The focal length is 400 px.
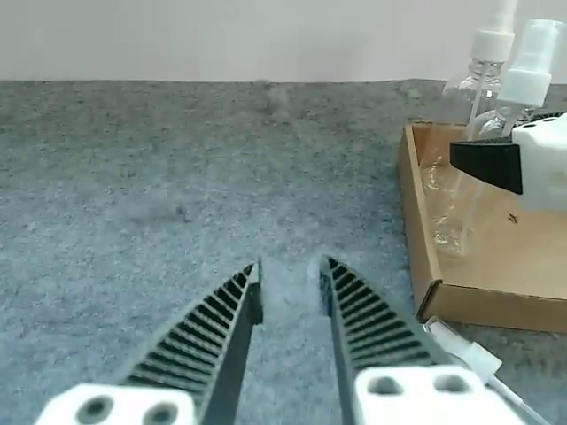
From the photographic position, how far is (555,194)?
0.572 feet

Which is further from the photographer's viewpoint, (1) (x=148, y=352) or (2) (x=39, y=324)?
(2) (x=39, y=324)

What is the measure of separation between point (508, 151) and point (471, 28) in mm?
281

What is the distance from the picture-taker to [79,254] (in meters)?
0.281

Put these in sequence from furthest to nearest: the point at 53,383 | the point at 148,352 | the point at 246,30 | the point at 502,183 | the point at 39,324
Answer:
the point at 246,30 > the point at 39,324 > the point at 53,383 > the point at 502,183 > the point at 148,352

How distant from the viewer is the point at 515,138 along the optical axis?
0.608 ft

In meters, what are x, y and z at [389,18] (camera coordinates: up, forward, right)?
(0.193, 0.402, 0.106)

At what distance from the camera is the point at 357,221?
0.989 feet

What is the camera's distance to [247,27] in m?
0.409

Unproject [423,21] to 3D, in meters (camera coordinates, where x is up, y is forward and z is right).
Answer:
(0.191, 0.404, 0.140)

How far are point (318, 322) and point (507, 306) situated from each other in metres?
0.106

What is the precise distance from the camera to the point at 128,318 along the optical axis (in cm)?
24.8

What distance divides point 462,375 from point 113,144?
0.356 metres

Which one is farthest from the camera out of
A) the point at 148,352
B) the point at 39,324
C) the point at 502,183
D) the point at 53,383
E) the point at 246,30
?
the point at 246,30

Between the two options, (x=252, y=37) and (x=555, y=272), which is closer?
(x=555, y=272)

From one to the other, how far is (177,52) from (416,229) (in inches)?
12.43

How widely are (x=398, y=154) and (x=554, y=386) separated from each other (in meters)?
0.207

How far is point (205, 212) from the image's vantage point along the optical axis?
308 mm

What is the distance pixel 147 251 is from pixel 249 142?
14.0 centimetres

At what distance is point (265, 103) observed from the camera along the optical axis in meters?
0.413

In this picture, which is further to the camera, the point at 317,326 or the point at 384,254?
the point at 384,254

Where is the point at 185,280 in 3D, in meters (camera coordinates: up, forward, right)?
(-0.046, 0.266, -0.065)

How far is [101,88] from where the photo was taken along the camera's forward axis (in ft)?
1.412
